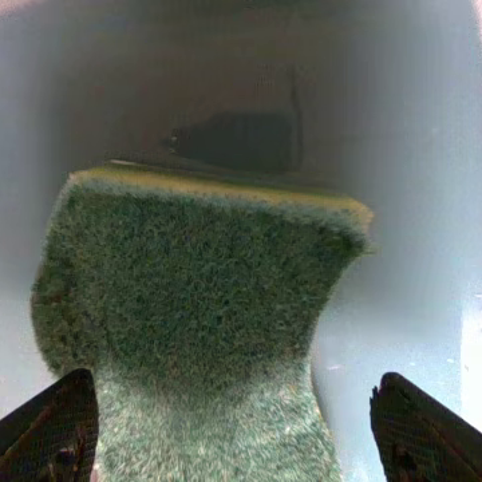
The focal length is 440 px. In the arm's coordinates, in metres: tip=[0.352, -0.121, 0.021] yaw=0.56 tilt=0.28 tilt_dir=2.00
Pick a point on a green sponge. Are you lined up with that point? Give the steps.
Green sponge: at (200, 322)
Going straight down, the gripper lands at: (232, 395)
Gap right in the picture ≈ -0.006 m
Gap up in the picture ≈ 0.018 m
Picture right, in the arm's axes = (cos(yaw), sin(yaw)) = (cos(0.56), sin(0.56)) = (0.847, 0.531)
Picture up, in the arm's axes = (-sin(yaw), cos(yaw)) = (-0.531, 0.847)
Move = gap right × picture right + gap up × picture up = -0.006 × (0.847, 0.531) + 0.018 × (-0.531, 0.847) = (-0.015, 0.012) m
Target = tip + move = (0.352, -0.121) + (-0.015, 0.012) = (0.337, -0.109) m
Distance to move = √((-0.015)² + 0.012²) = 0.019 m
Lined up (within 0.02 m)? 0.019 < 0.02, so yes
